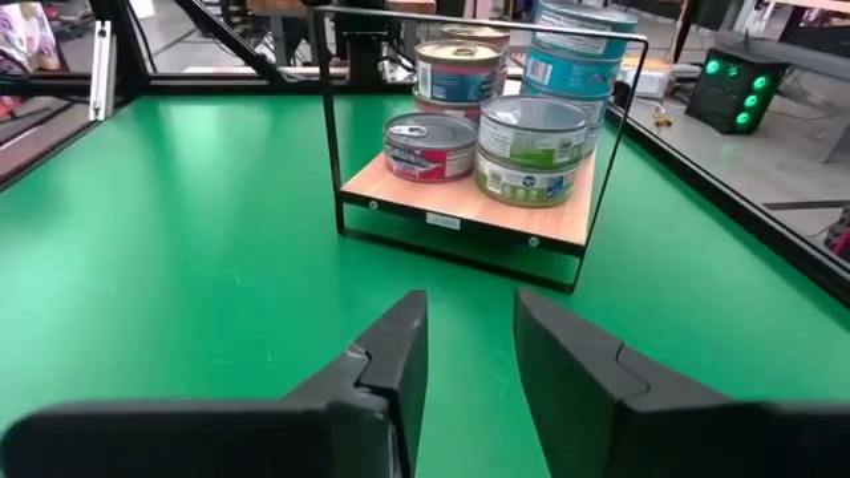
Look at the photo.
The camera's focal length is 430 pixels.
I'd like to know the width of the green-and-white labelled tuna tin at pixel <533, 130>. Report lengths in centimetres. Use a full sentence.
Edge to edge, the green-and-white labelled tuna tin at pixel <533, 130> spans 8.0 cm.
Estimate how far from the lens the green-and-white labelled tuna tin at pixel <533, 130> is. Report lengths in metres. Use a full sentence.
Looking through the camera, the green-and-white labelled tuna tin at pixel <533, 130> is about 0.310 m away.
